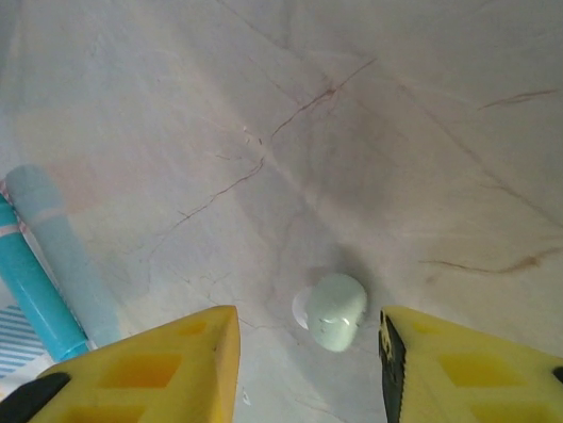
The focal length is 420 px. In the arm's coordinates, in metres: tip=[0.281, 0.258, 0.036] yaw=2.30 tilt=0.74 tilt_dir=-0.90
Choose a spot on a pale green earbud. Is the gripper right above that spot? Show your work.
Pale green earbud: at (331, 310)
Spot straight below the gripper: (360, 284)
Error right in the image: about -0.003 m
Error up in the image: about -0.006 m
Image right, in the arm's axes = (cos(yaw), sin(yaw)) = (cos(2.30), sin(2.30)) = (-0.666, 0.746)
Image up, in the arm's axes = (-sin(yaw), cos(yaw)) = (-0.746, -0.666)
Move = error right * image right + error up * image up = -0.003 * (-0.666, 0.746) + (-0.006) * (-0.746, -0.666) = (0.006, 0.002) m
Target = tip + move = (0.281, 0.258) + (0.006, 0.002) = (0.287, 0.260) m
Distance to move = sqrt(0.006^2 + 0.002^2) = 0.006 m
Lined up (within 0.02 m)? 0.006 < 0.02, so yes
